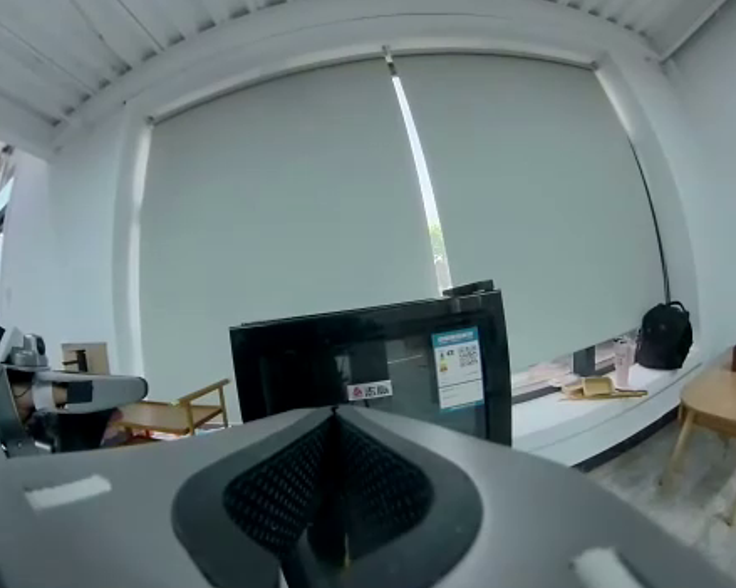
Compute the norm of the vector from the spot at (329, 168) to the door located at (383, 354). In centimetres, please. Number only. 116.8
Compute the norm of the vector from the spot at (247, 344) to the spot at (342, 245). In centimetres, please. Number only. 93.6
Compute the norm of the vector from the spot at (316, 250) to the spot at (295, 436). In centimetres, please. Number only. 117.0
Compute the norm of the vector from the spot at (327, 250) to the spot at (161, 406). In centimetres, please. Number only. 110.6
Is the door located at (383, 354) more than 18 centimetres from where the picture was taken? yes
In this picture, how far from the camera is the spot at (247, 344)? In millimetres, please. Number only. 314
